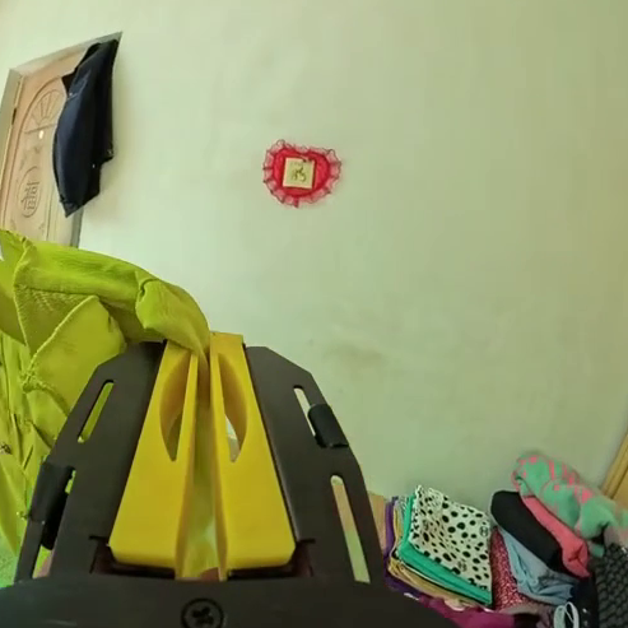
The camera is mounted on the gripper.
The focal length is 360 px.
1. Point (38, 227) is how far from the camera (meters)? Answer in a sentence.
The z-distance from the camera to point (38, 227) is 1.213 m.
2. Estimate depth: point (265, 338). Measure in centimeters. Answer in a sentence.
Point (265, 338) is at a depth of 105.7 cm.
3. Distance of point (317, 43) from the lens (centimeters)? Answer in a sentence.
Relative to the camera, point (317, 43) sits at a depth of 99.9 cm.
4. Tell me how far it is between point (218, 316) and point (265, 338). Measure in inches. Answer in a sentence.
A straight line from point (218, 316) to point (265, 338) would be 6.6 in long.
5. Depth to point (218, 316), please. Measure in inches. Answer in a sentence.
The distance between the lens and point (218, 316) is 42.6 in.
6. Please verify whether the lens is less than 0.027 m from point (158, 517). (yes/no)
No
